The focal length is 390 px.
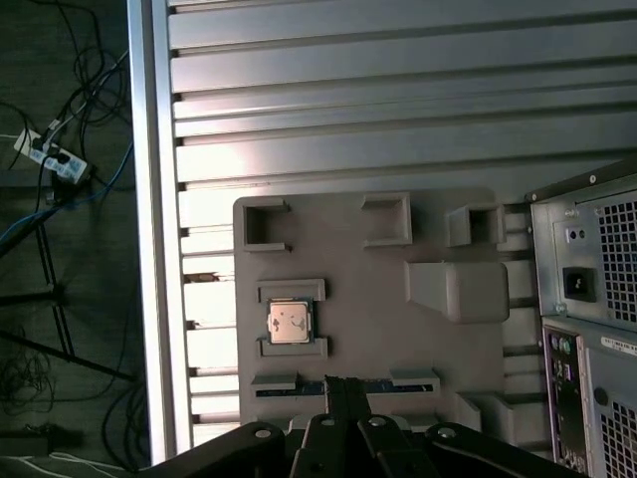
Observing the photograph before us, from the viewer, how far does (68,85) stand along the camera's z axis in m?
1.206

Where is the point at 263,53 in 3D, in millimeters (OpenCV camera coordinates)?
(-48, -167, 343)

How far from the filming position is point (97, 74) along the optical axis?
3.952 feet

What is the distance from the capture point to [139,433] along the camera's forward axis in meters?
1.171

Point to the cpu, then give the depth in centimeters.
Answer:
(290,322), 31.3 centimeters

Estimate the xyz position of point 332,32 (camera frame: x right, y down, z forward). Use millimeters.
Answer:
(13, -185, 342)

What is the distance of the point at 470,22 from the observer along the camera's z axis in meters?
0.339

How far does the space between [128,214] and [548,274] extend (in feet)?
3.830

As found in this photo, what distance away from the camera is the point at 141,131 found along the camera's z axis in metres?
0.340

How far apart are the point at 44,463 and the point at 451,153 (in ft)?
4.822

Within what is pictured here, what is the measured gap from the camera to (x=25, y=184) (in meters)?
1.121

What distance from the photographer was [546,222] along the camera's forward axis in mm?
319

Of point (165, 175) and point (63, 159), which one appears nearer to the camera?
point (165, 175)

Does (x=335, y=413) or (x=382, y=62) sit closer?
(x=335, y=413)

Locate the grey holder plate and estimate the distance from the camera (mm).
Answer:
[379, 300], 325 mm

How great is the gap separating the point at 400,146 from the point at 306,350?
0.187m

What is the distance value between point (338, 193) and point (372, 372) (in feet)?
0.495

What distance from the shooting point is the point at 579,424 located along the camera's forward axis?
0.275 meters

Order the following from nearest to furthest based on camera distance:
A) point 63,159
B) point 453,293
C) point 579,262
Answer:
point 453,293 < point 579,262 < point 63,159
